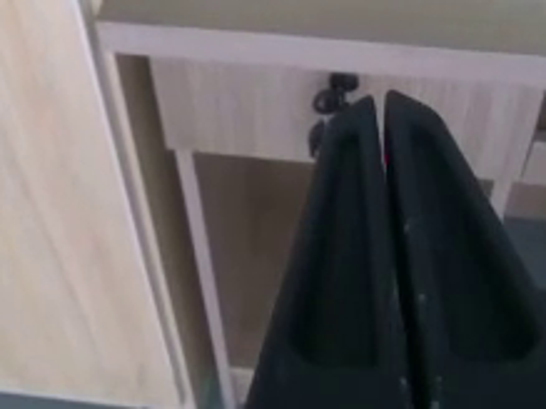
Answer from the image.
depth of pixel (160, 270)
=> 0.809 m
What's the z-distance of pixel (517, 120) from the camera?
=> 0.612 m
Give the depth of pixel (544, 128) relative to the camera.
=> 0.635 m
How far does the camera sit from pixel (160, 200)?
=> 0.766 m
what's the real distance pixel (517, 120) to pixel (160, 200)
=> 0.333 m
